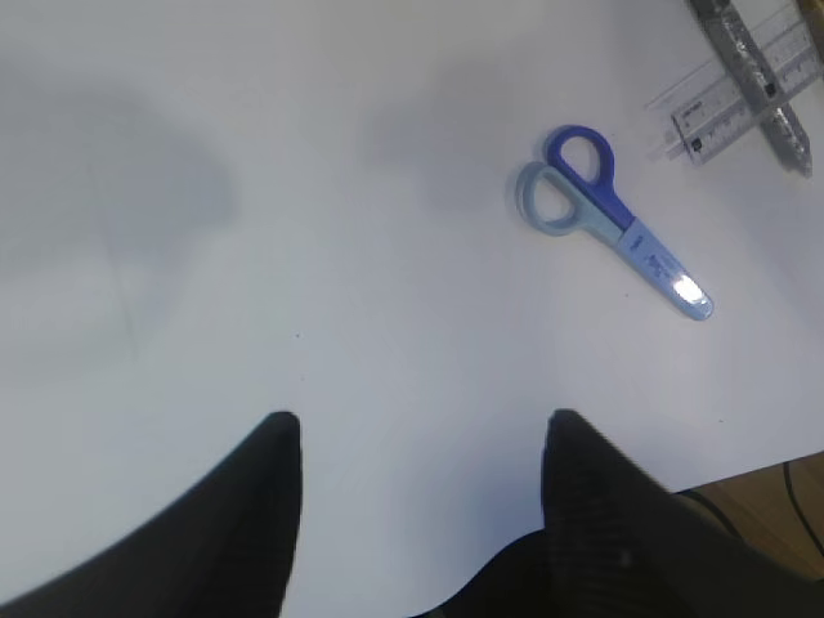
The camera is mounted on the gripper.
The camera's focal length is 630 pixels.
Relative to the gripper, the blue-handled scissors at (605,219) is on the right.
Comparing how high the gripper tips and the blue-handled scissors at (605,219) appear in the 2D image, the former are lower.
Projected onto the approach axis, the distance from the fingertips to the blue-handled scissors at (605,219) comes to 17 centimeters.
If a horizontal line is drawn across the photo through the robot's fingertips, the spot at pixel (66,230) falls above it.
